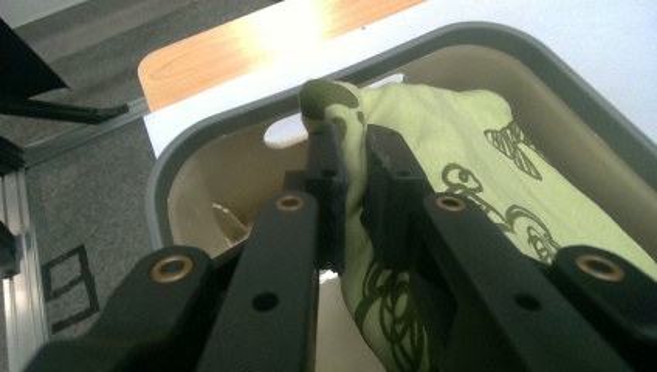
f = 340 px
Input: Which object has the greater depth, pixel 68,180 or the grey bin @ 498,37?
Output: pixel 68,180
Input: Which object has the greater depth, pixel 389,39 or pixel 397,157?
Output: pixel 389,39
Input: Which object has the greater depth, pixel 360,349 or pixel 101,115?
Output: pixel 101,115
